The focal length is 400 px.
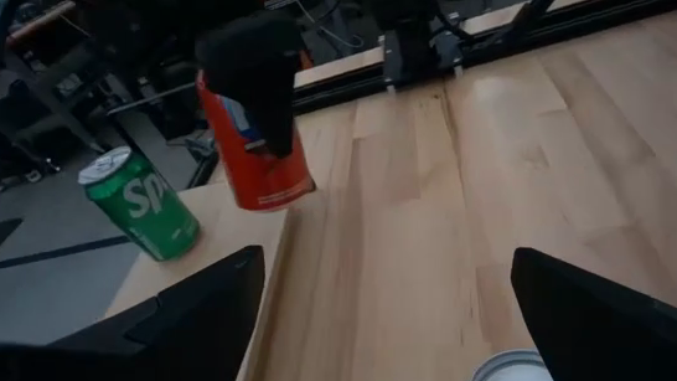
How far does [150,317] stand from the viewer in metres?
0.067

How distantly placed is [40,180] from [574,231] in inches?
163.21

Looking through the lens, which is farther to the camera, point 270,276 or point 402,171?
point 402,171

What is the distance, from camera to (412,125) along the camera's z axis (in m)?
0.564

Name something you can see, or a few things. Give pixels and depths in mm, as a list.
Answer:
- green Sprite can (143, 204): 404 mm

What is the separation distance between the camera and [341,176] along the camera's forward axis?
1.761 ft

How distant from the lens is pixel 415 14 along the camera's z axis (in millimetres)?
579

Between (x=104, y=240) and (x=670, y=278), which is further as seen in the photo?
(x=104, y=240)

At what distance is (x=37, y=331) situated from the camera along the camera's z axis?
6.389 ft

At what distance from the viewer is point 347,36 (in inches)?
118.92

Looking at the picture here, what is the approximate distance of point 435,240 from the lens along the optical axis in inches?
15.74

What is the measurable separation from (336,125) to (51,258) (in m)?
2.527

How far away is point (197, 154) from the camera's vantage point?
2.326 feet

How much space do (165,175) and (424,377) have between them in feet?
8.727

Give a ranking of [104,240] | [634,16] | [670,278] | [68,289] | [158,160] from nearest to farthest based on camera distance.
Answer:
[670,278] → [634,16] → [68,289] → [104,240] → [158,160]

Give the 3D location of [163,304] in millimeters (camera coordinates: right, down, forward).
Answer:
(-31, 20, 72)

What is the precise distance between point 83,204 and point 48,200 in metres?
0.497

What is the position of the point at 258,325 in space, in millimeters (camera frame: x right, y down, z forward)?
(-69, 117, 349)
